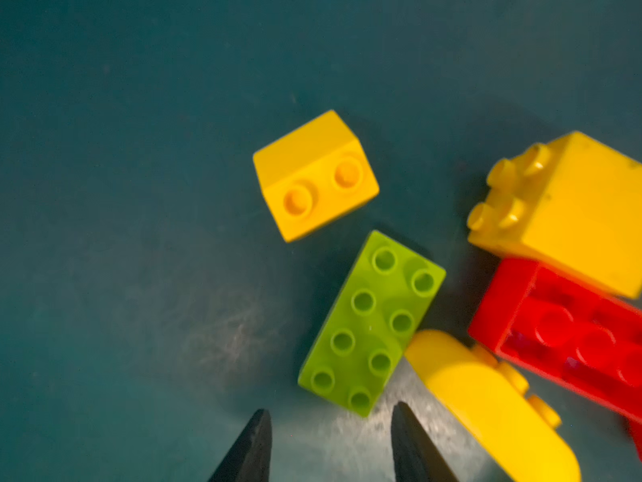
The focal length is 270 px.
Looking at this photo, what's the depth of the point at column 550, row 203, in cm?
8.1 centimeters from the camera.
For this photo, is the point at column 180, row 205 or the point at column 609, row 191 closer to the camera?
The point at column 609, row 191.
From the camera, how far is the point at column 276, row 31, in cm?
Estimated at 10.9 centimeters.
